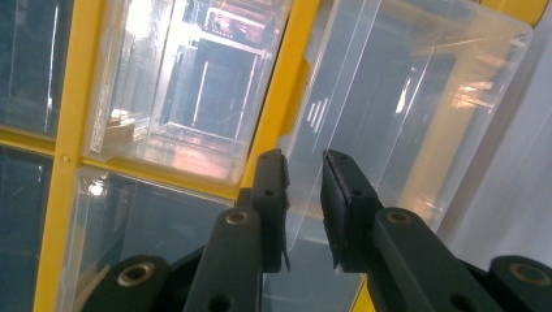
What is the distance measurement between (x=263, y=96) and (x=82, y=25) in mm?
88

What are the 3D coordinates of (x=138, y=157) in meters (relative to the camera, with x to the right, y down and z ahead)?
(-0.075, 0.001, 0.154)

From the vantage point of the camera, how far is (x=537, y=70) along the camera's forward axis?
135 millimetres

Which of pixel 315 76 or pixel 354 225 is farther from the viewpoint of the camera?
pixel 315 76

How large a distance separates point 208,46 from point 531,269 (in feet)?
0.502

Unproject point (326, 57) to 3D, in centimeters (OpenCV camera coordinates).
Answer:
(2.6, -5.1, 14.5)

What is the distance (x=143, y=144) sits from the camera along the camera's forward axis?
0.515 feet

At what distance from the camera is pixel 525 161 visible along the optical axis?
0.130 meters

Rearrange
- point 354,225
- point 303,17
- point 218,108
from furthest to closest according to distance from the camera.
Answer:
point 218,108 > point 303,17 > point 354,225

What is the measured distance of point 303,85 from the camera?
152 millimetres

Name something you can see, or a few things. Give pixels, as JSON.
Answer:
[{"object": "drawer", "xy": [404, 111]}]

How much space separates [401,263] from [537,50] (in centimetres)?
15.3

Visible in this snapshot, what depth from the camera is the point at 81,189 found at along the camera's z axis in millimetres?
141

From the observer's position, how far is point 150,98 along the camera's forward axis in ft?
0.510

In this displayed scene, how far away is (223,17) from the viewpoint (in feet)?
0.485

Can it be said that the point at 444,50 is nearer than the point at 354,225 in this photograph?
No

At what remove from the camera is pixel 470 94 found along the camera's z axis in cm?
15.0

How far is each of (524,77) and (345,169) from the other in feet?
0.409
